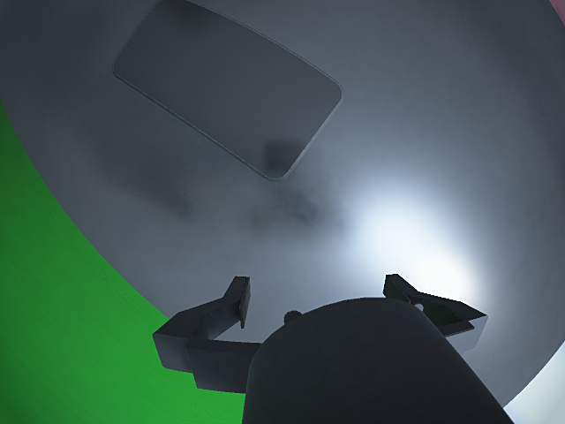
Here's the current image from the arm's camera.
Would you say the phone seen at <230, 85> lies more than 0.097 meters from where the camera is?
Yep.
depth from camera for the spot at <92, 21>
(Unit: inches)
4.7 inches.
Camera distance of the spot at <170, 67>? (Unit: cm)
12.6 centimeters.
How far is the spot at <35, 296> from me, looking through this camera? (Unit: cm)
28.8 centimeters.
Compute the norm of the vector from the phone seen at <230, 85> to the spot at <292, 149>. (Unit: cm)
5.4 centimeters.
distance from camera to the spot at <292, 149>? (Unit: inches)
5.4 inches.
